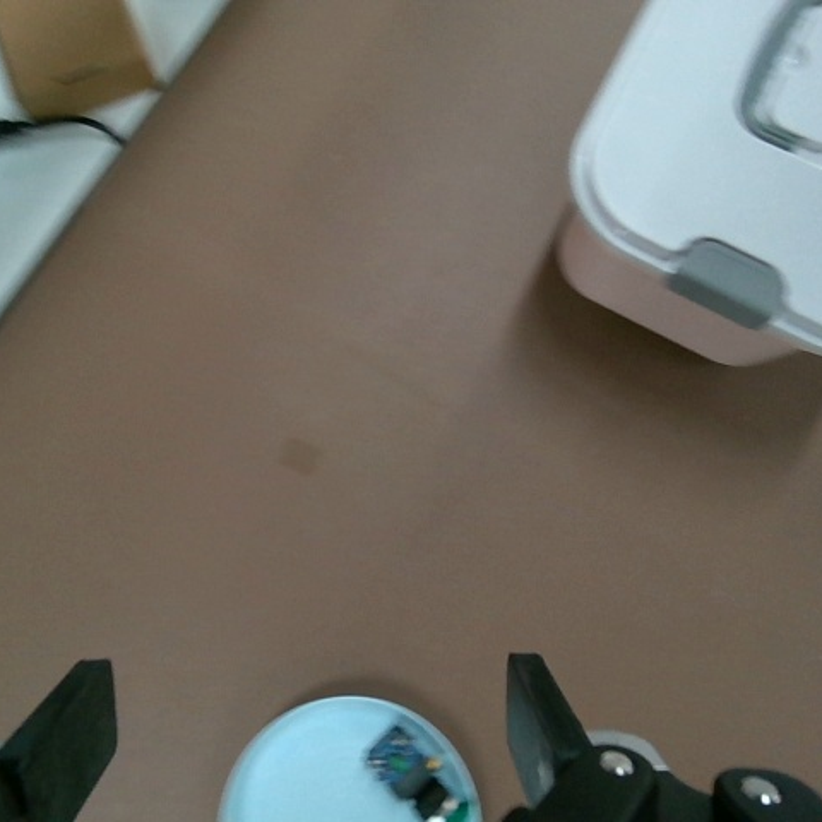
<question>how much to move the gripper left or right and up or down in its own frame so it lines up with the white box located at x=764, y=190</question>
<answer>Right: 10.2 inches, then up: 7.1 inches.</answer>
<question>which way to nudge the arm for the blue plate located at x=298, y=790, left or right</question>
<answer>Left.</answer>
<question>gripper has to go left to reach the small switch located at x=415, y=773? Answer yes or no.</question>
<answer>No.</answer>
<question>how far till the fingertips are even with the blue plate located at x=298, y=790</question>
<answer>12.1 inches.</answer>
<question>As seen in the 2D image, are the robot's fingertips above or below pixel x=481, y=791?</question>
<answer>Above.</answer>
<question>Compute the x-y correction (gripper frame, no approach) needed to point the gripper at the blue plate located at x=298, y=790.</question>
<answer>Left: 1.3 inches, then down: 9.5 inches.</answer>
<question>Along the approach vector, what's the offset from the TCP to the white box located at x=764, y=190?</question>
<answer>10.0 inches.</answer>
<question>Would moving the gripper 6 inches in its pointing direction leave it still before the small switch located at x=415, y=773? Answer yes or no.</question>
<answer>Yes.</answer>
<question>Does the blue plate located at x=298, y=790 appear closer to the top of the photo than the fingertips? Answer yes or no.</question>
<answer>No.</answer>
